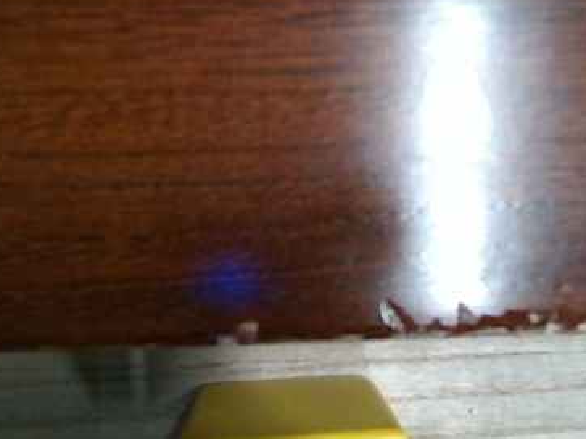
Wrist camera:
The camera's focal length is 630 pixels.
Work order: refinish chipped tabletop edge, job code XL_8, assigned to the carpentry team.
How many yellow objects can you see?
There is one yellow object, at the bottom of the photo.
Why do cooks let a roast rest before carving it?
Resting helps the meat hold on to its juices when it is cut.
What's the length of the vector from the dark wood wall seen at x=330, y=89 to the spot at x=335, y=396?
3.8 inches
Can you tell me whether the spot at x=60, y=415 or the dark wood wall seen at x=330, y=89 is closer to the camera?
the dark wood wall seen at x=330, y=89
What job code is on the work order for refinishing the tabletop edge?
The job code is XL_8.
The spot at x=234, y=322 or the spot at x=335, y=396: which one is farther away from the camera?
the spot at x=335, y=396
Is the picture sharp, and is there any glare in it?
The picture is a bit blurry, with a bright white streak of glare on the right.
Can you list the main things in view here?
Dark glossy wood panel, pale wood-grain surface, yellow object
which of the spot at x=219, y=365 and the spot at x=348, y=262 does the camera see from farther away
the spot at x=219, y=365
